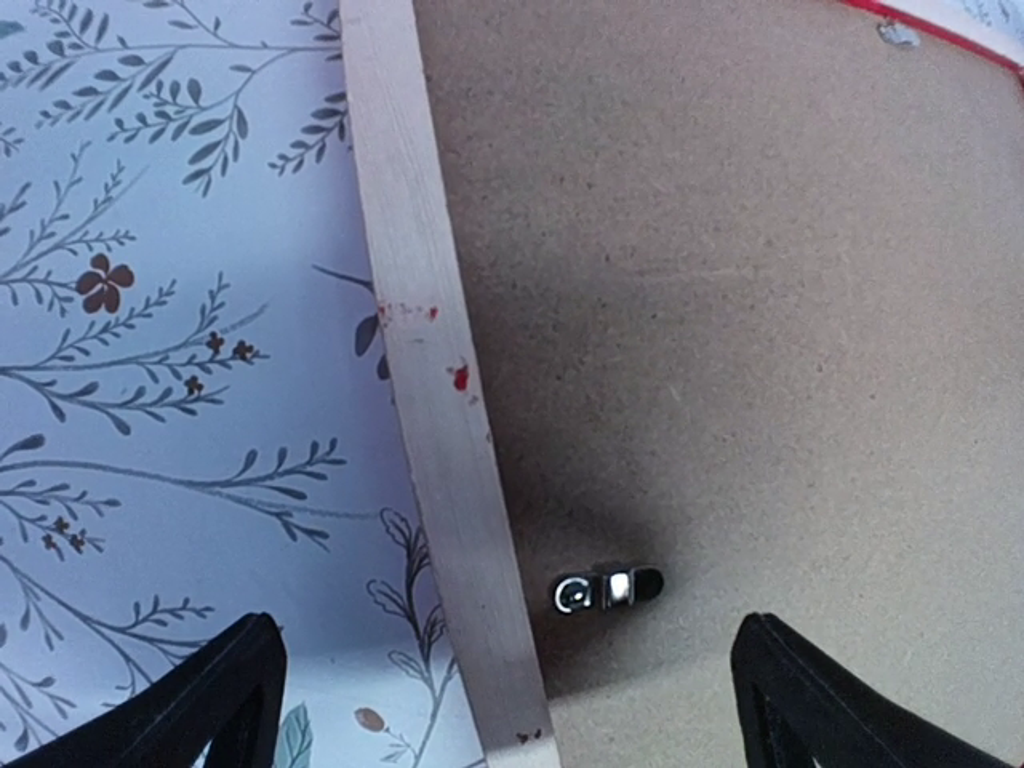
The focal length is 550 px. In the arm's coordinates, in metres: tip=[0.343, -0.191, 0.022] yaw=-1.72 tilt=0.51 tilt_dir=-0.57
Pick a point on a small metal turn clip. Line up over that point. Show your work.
Small metal turn clip: at (602, 588)
Spot straight below the gripper: (506, 648)
Error right in the picture ~ 0.022 m
Error up in the picture ~ 0.007 m
Picture right, in the arm's axes = (cos(yaw), sin(yaw)) = (cos(-1.72), sin(-1.72)) = (-0.149, -0.989)
Picture up, in the arm's axes = (-sin(yaw), cos(yaw)) = (0.989, -0.149)
Move = error right * picture right + error up * picture up = 0.022 * (-0.149, -0.989) + 0.007 * (0.989, -0.149) = (0.004, -0.023) m
New position = tip + move = (0.343, -0.191) + (0.004, -0.023) = (0.347, -0.214) m
Distance to move = sqrt(0.004**2 + (-0.023)**2) = 0.023 m
Already lined up (within 0.02 m)? 0.023 >= 0.02, so no
